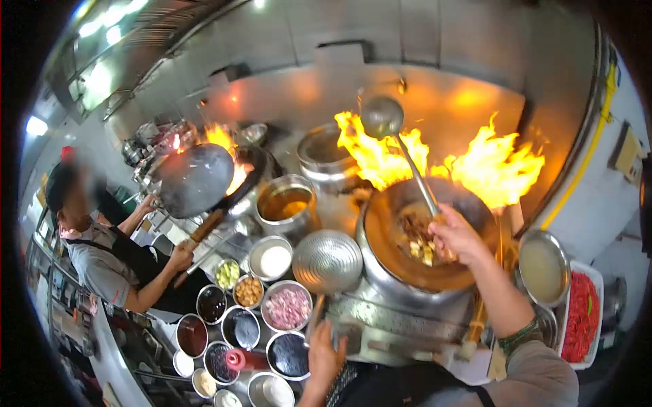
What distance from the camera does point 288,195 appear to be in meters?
0.828

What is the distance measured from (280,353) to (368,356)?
271mm

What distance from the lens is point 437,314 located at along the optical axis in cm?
58.8

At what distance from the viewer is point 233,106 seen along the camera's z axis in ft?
5.308

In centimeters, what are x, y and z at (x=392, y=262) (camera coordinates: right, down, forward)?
(16.5, 17.6, 62.3)

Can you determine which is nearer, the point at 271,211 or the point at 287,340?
the point at 287,340

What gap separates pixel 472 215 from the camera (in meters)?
0.602

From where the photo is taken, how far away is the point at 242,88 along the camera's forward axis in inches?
60.78

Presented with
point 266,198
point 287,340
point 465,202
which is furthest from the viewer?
point 266,198

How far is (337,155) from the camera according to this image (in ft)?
3.755

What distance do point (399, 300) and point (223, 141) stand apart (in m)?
1.828

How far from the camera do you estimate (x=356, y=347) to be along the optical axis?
0.536 meters

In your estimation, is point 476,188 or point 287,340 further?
point 476,188

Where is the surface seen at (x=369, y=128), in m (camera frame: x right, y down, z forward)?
(0.098, -0.251, 0.639)

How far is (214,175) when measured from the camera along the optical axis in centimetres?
96.1

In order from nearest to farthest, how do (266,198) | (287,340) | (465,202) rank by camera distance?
1. (287,340)
2. (465,202)
3. (266,198)

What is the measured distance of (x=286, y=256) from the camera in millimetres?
717

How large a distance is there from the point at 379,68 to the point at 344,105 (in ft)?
1.977

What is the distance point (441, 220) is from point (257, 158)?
37.50 inches

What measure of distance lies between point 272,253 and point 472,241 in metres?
0.649

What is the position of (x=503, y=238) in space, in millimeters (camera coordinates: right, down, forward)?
(696, 138, 675)

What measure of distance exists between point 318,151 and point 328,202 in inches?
12.56
